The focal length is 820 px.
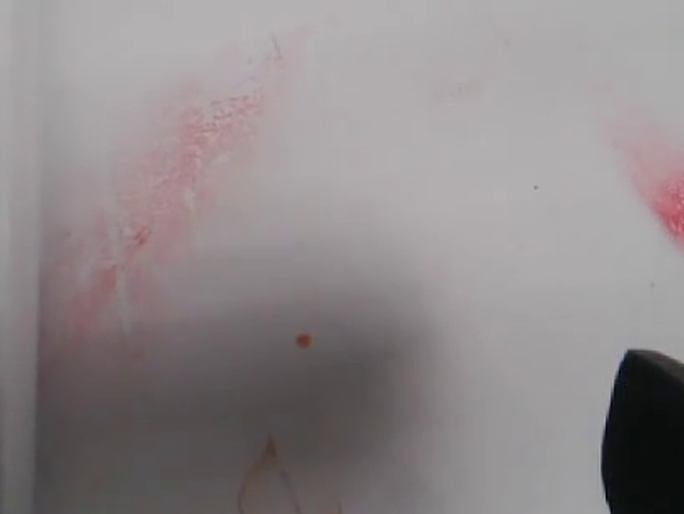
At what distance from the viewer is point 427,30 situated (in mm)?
185

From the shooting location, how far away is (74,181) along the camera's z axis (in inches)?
6.47

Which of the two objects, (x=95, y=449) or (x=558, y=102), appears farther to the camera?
(x=558, y=102)

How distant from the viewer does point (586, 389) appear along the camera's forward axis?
174mm

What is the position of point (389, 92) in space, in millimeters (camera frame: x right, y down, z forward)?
(10, -36, 180)

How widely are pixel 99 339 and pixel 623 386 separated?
95 millimetres

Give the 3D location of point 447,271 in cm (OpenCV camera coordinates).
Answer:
(2.2, 0.3, 17.4)

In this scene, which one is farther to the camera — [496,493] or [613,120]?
[613,120]

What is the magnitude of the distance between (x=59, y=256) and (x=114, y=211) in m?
0.01

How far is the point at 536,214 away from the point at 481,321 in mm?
26

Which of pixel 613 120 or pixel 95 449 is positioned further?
pixel 613 120

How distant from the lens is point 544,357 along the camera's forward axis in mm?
174

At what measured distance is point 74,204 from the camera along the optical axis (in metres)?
0.16

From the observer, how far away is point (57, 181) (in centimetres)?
16.3

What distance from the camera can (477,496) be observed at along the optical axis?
6.55 inches

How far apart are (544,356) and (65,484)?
0.10m

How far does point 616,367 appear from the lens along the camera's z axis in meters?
0.18

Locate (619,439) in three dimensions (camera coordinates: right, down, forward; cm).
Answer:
(3.9, 2.6, 12.3)

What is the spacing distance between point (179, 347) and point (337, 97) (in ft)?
0.21

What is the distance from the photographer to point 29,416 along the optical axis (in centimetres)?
14.8

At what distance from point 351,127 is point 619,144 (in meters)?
0.06
